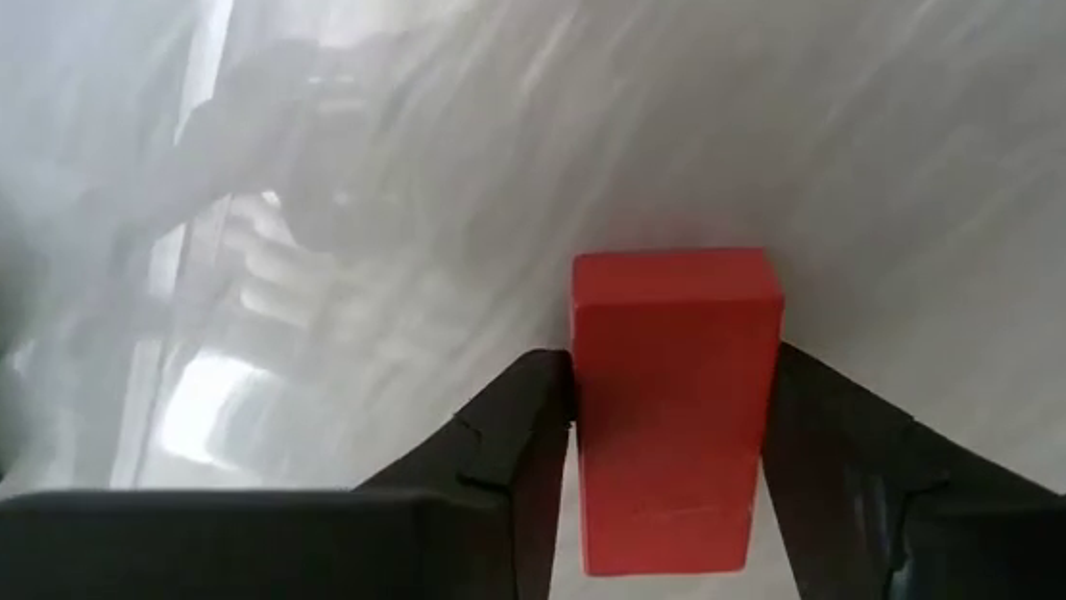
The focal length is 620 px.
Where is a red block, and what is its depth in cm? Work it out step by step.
Location: (678, 310)
Edge pixels: (579, 412), (765, 412)
Apparent span = 765 − 579 = 186 px
Real span ≈ 2.7 cm
Depth = focal length × real span / apparent span = 620 × 2.7 / 186 = 9.0 cm
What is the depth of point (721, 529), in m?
0.105
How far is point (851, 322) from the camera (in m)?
0.097
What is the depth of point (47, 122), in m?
0.082
